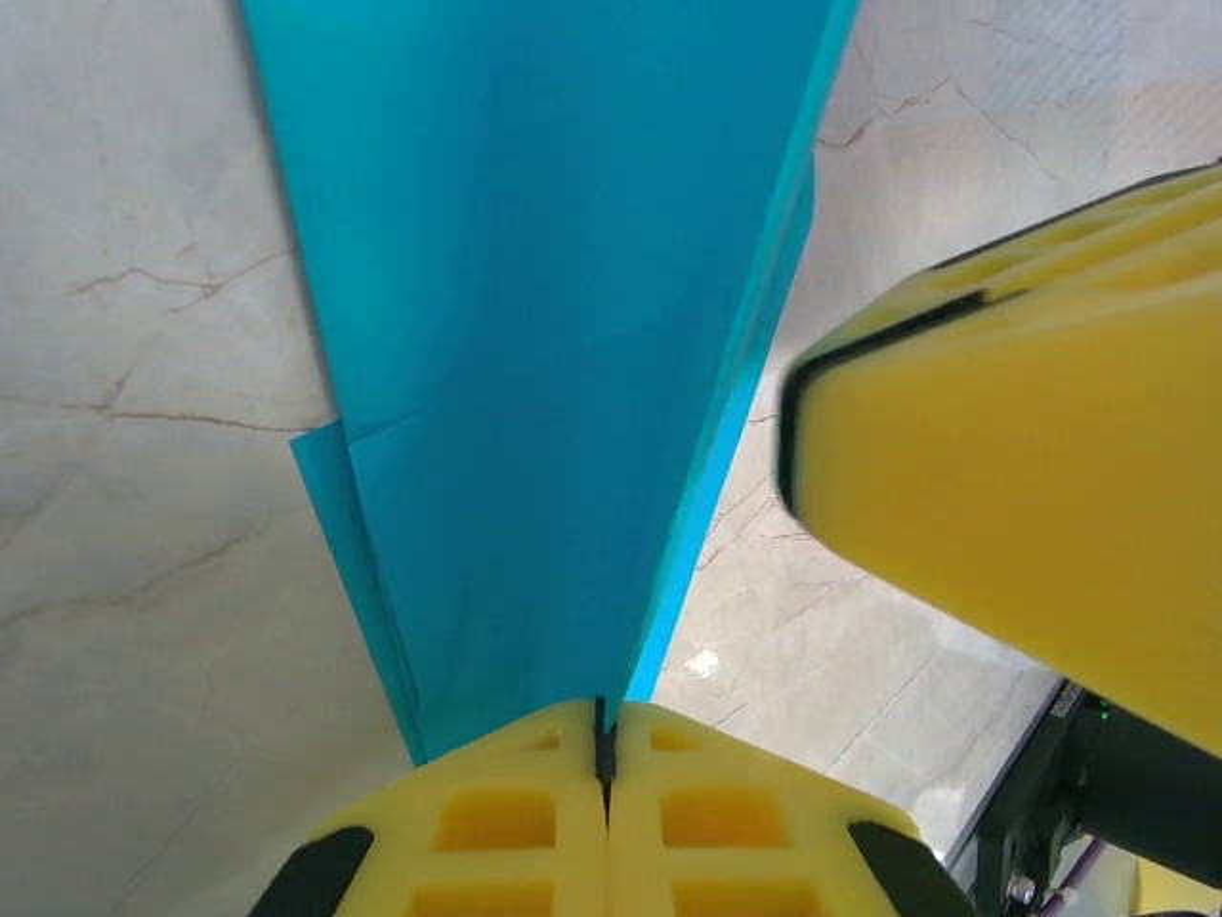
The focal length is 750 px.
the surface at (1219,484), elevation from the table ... 72 mm
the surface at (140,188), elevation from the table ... 0 mm
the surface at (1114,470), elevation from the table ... 66 mm
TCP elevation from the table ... 18 mm
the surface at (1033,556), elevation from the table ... 62 mm
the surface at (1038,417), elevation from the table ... 61 mm
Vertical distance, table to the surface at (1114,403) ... 66 mm
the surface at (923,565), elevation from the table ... 54 mm
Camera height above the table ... 77 mm
